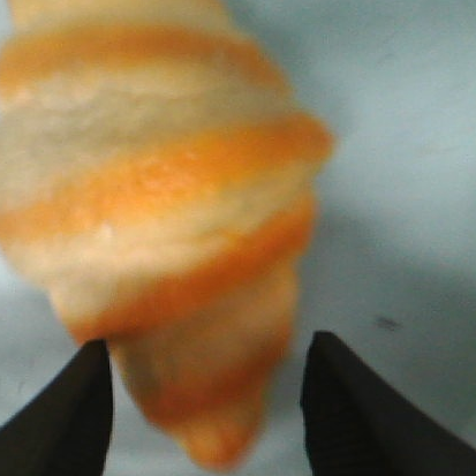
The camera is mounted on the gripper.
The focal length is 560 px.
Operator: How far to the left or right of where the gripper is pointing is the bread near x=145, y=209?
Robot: It comes to 1.5cm left.
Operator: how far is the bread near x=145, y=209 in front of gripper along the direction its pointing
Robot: Close to 1.2cm.
